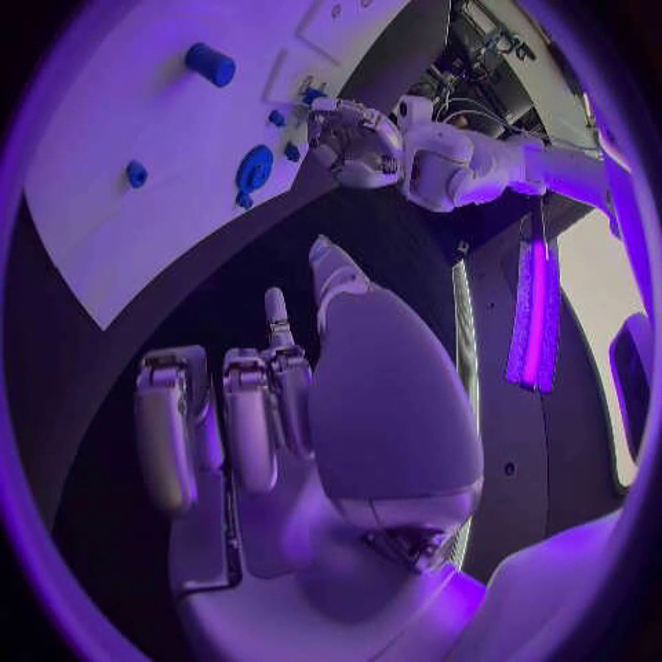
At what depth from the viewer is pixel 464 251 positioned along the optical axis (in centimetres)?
208.3

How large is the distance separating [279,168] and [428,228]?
99.29 inches

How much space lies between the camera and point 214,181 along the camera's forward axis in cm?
16.8

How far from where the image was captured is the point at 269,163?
0.213 m

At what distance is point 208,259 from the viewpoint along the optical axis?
0.291m

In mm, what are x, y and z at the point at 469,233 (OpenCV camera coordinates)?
(1997, -1079, 1996)

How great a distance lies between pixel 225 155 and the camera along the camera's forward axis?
15.3 cm

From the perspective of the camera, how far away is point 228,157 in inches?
6.29

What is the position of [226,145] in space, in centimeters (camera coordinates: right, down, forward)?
(-10.6, -15.9, 14.4)

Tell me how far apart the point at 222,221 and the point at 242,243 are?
0.136 meters

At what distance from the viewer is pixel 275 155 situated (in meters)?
0.229

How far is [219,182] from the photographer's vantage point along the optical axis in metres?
0.177

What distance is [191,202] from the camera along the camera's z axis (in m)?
0.156

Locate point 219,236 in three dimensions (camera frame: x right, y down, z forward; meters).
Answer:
(-0.184, -0.131, 0.277)
